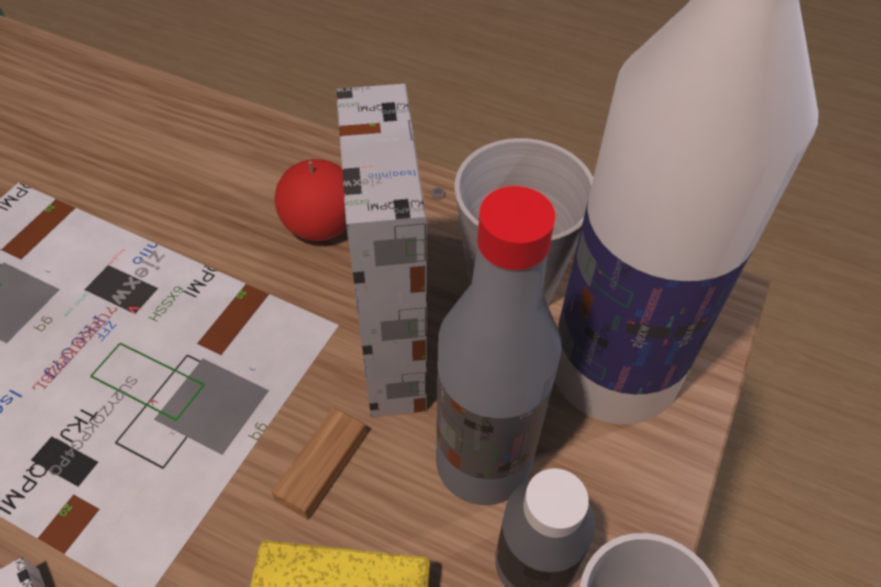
Which is further into the scene, the block at pixel (x=319, y=463) or the box at pixel (x=385, y=243)? Tell me briefly.
Answer:
The more distant is the block.
Say the depth of the bottle at pixel (x=544, y=531). Roughly is fine. Tell me briefly.
Answer:
Somewhere near 15 in.
Estimate depth: pixel (x=427, y=236). Roughly is fine. Tell me briefly.
Answer:
Somewhere near 24 in.
Give me the difference in range between pixel (x=507, y=89) and pixel (x=689, y=256), the first being farther. Roughly is fine. Tell me briefly.
Answer:
Roughly 69 in.
Find the depth of pixel (x=386, y=188). Roughly is fine. Tell me briefly.
Answer:
The depth is 15 in.
which is deeper pixel (x=269, y=415) or pixel (x=294, y=241)
Tell me briefly.
Answer:
Pixel (x=294, y=241), I'd say.
